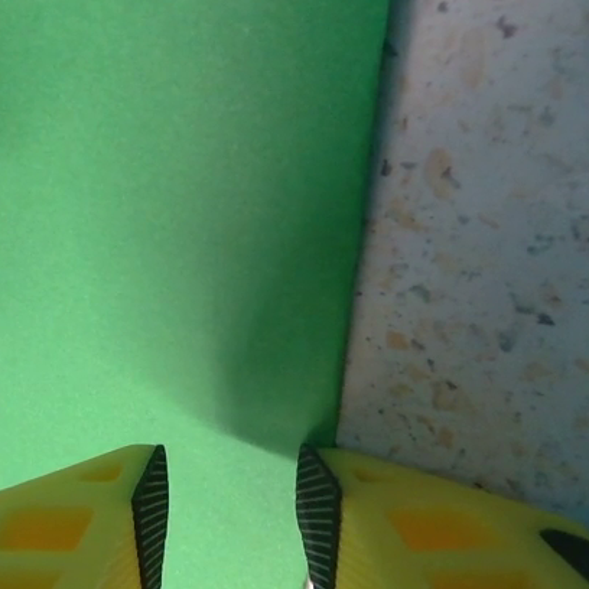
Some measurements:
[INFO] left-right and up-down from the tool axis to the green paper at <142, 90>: Left by 1.5 cm and up by 5.8 cm.
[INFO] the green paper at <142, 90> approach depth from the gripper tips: 2.1 cm.
